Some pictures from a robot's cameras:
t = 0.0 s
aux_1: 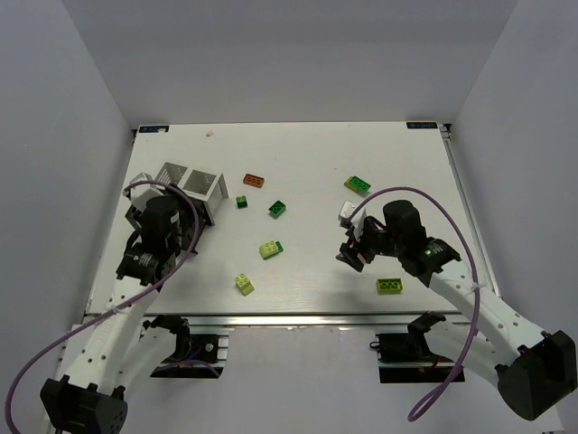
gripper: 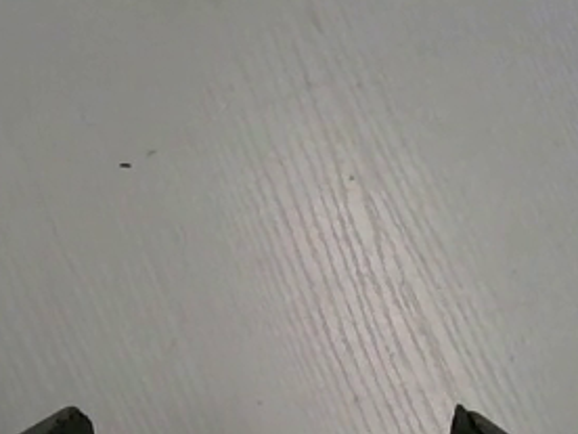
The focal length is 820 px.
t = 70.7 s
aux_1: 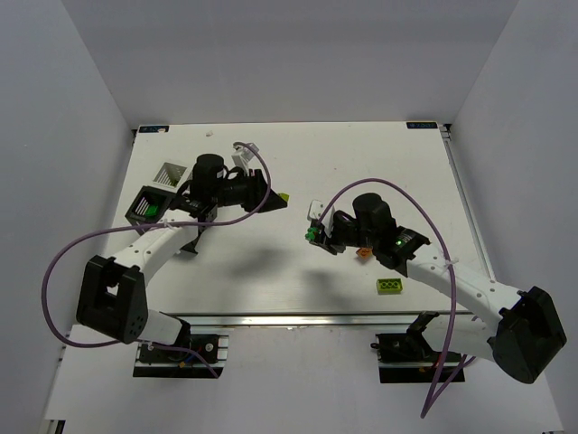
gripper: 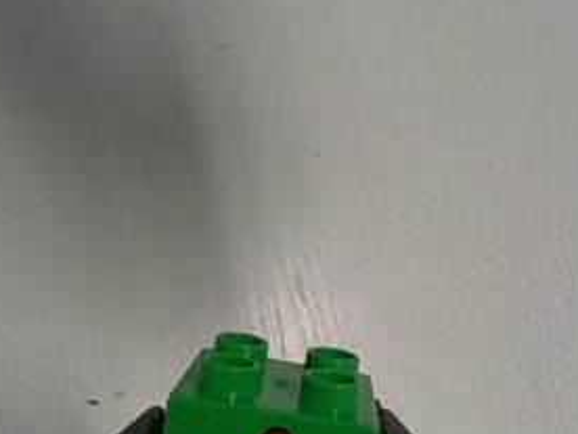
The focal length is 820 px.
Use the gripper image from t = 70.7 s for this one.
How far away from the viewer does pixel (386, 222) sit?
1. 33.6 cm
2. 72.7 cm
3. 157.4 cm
1.

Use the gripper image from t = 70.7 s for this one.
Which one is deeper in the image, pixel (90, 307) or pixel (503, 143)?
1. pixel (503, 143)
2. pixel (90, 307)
1.

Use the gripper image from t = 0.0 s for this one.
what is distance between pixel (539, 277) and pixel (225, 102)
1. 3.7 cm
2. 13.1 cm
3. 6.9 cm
2.

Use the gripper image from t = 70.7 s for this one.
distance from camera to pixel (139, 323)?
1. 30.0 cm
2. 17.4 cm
1.

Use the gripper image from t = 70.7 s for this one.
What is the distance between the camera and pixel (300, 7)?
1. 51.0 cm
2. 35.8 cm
2.

